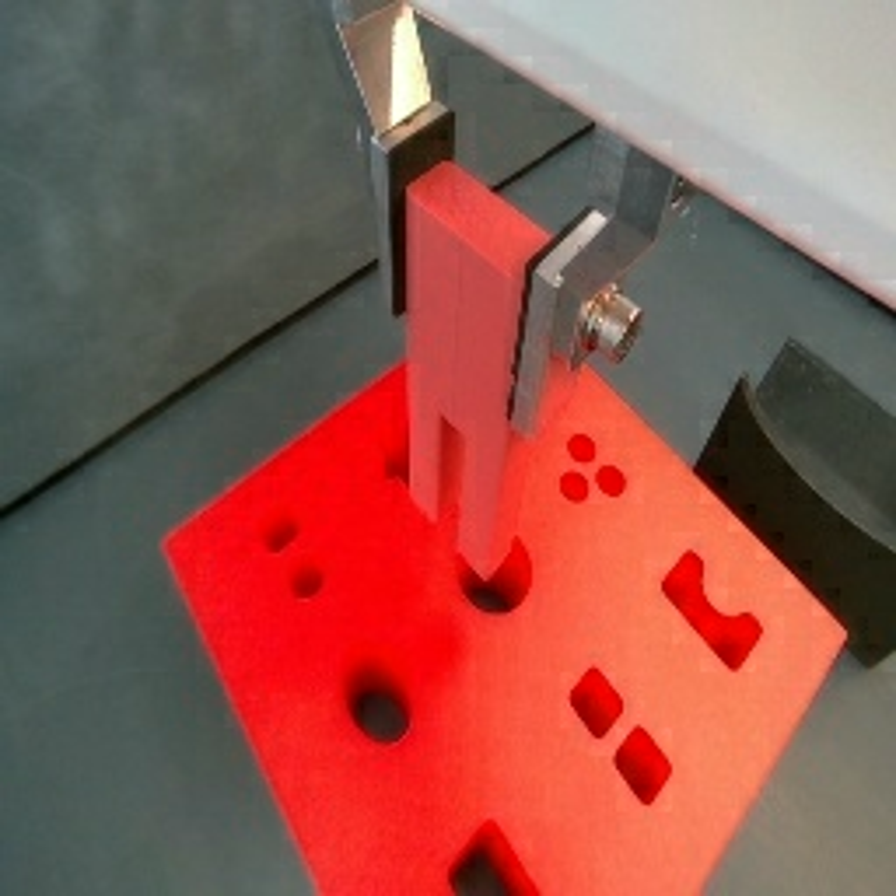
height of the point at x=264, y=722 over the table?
about 5.0 cm
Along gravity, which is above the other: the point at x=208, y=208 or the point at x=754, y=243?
the point at x=208, y=208
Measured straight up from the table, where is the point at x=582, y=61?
about 24.4 cm
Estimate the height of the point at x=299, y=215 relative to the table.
about 4.1 cm
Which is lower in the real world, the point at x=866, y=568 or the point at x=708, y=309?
the point at x=708, y=309
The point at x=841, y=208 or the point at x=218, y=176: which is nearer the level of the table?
the point at x=218, y=176
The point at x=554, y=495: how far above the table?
about 5.0 cm
